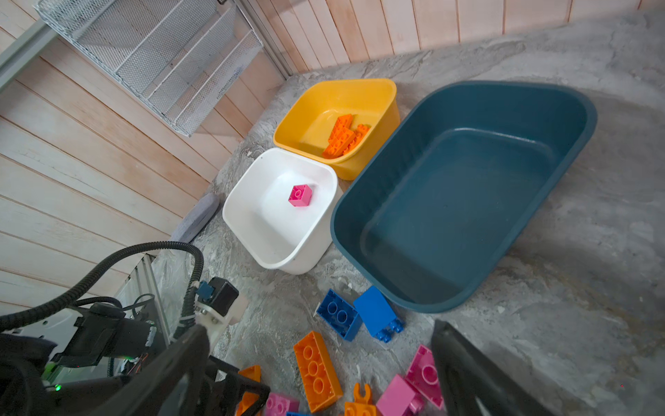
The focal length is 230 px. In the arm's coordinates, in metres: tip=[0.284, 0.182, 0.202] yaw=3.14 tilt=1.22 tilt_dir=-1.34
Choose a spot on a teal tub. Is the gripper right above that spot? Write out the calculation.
Teal tub: pixel (468, 188)
Spot straight below the gripper: (415, 373)
Gap right in the picture: about 0.105 m
Gap up in the picture: about 0.166 m
Picture right, in the arm's axes = (cos(yaw), sin(yaw)) = (cos(3.14), sin(3.14)) = (-1.000, 0.002)
Picture up, in the arm's axes = (-sin(yaw), cos(yaw)) = (-0.002, -1.000)
Move = gap right * picture right + gap up * picture up = 0.105 * (-1.000, 0.002) + 0.166 * (-0.002, -1.000) = (-0.105, -0.166) m
Target = tip + move = (0.284, 0.182) + (-0.105, -0.166) = (0.179, 0.016) m
Length of the move = sqrt((-0.105)^2 + (-0.166)^2) = 0.196 m
Lined up (within 0.02 m)? 0.196 >= 0.02, so no
